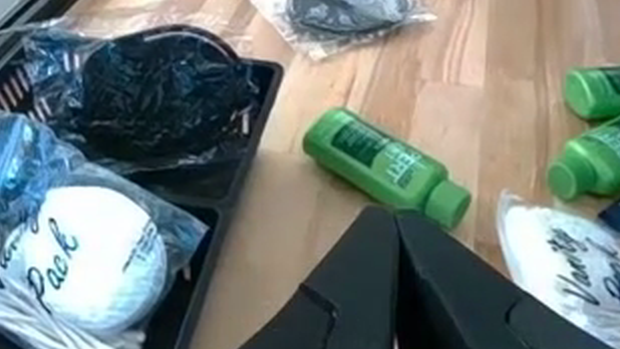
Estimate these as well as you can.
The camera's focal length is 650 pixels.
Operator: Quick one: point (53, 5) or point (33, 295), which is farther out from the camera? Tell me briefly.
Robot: Point (53, 5) is further away.
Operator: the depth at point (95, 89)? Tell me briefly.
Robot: 353mm or so.
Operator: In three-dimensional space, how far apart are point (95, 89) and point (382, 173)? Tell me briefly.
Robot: Estimated: 163mm.
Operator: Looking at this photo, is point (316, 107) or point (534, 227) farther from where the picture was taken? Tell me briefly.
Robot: I'd go with point (316, 107).
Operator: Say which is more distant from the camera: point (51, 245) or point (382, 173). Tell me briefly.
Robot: Point (382, 173).
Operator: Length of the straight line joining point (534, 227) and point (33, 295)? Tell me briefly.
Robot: Roughly 234mm.
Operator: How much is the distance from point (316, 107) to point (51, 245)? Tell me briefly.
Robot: I'd say 205mm.
